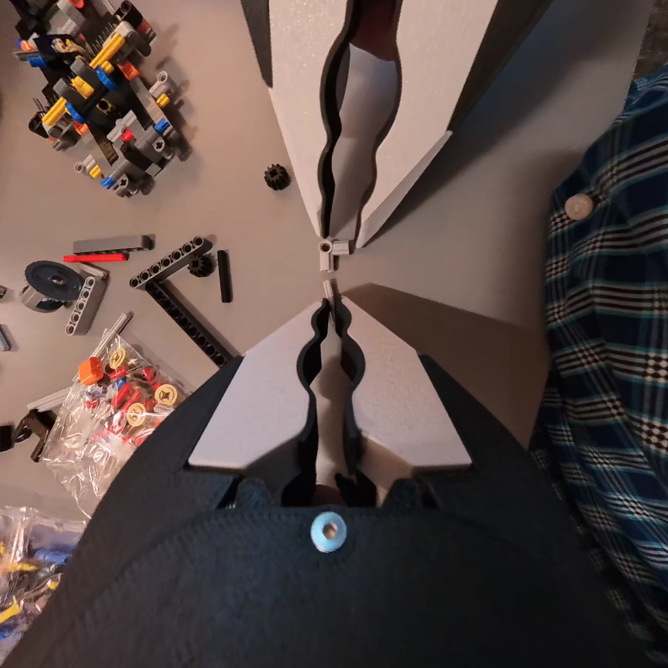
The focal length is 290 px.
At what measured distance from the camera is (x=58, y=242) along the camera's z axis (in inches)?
7.76

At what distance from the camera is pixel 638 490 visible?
0.112 metres

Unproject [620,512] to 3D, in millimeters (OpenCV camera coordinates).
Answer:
(117, 73, 121)

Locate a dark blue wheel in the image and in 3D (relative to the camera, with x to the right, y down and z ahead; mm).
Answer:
(53, 280), at (-170, -32, 174)

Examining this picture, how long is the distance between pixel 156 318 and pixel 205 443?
14.0cm

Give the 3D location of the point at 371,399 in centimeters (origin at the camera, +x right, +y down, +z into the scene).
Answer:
(1.0, 1.8, 7.9)

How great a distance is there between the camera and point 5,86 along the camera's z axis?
21.9cm

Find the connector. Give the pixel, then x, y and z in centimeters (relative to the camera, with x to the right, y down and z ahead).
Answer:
[336, 250], at (0.1, -4.5, 15.5)

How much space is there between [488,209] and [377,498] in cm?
15.3

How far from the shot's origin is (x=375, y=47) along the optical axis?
0.123m

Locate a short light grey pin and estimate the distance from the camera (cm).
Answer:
[327, 288], 15.3 cm

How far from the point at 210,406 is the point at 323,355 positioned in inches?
3.29

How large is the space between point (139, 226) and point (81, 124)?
8.3cm

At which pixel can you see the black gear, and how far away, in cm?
(277, 177), 15.9 cm

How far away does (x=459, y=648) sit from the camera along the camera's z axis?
0.039 meters

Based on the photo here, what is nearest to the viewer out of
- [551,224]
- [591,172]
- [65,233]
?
[591,172]

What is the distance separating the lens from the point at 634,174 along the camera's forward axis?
0.082 metres

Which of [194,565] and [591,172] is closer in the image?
[194,565]

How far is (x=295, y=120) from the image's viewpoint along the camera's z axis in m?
0.108

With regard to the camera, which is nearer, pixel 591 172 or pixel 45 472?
pixel 591 172

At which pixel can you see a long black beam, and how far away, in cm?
(187, 321), 16.8 cm

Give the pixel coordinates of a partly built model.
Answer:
(105, 93)

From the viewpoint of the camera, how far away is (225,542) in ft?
0.158
